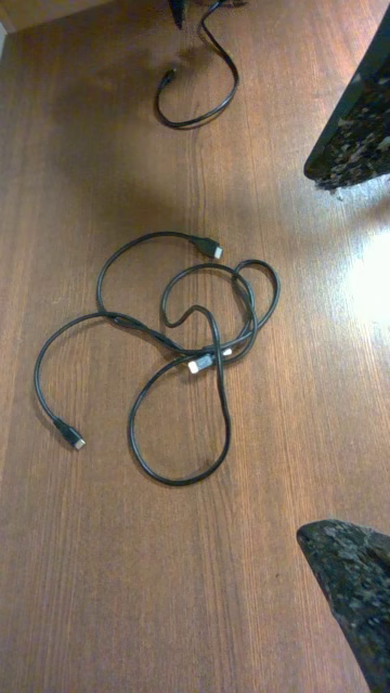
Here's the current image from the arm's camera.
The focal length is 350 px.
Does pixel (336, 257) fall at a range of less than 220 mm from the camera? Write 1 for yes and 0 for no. 0
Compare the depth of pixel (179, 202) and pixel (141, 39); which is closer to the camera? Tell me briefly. Should be pixel (179, 202).
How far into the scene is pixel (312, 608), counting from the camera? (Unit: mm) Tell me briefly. 317 mm, roughly.
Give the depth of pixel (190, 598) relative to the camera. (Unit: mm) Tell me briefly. Close to 341 mm.
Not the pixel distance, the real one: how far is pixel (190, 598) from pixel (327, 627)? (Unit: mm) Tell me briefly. About 127 mm, straight-line.
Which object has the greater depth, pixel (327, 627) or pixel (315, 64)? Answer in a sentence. The more distant is pixel (315, 64).
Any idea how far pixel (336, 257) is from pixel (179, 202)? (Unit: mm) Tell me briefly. ~235 mm
